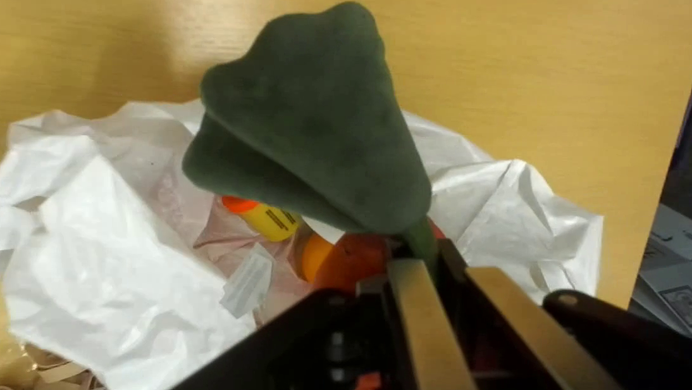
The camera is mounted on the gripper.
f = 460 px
Taking 60 cm as the threshold, is the bag at (101, 247) beyond it from the camera? Yes or no?
no
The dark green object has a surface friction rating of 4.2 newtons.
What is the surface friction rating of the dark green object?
The dark green object's surface friction rating is 4.2 newtons.
Tell me how far into the scene the point at (525, 99) sits, measured from the camera. I need it in cm.
49.9
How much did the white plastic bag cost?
I can't tell the bag's price from the photo.
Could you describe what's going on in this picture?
A gripper is holding a dark green, soft-looking object by its narrow end above an open white plastic bag. Inside the bag are some colourful items, including a yellow one with an orange end and something rounded in orange and red. The bag rests on a light wooden surface.
Tell me the distance between the bag at (101, 247) and the point at (648, 0). I need it in cm.
60.2
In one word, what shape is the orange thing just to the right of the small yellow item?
Round
